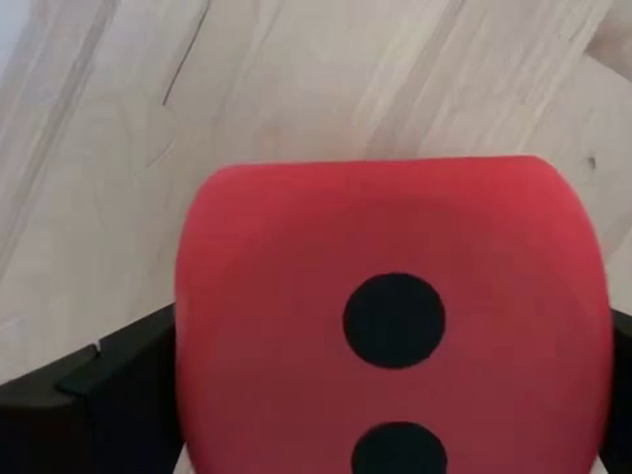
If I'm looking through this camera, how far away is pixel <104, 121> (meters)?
0.132 m
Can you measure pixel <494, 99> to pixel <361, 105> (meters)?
0.040 m
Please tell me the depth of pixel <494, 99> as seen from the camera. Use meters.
0.126 m
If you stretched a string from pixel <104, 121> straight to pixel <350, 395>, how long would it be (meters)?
0.112 m
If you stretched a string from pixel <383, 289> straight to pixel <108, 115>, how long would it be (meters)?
0.108 m
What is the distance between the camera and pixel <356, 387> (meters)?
0.067 m
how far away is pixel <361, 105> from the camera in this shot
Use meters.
0.128 m
